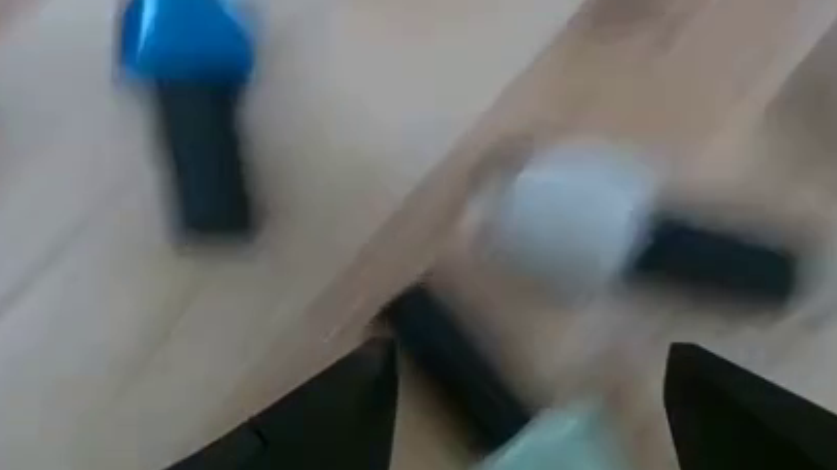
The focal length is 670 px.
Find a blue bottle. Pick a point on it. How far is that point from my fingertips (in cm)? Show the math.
Where the fingertips would meet: at (534, 370), depth ≈ 10.9 cm
Blue bottle: at (186, 46), depth ≈ 12.2 cm
Forward = object depth - fingertip depth = 12.2 - 10.9 = 1.3 cm
Right of the fingertips ≈ -6.2 cm
Down from the fingertips ≈ -5.7 cm
Distance = √(forward² + right² + down²) = √(1.3² + (-6.2)² + (-5.7)²) = 8.5 cm
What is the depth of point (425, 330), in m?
0.12
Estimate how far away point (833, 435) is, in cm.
7.3
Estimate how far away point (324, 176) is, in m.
0.13
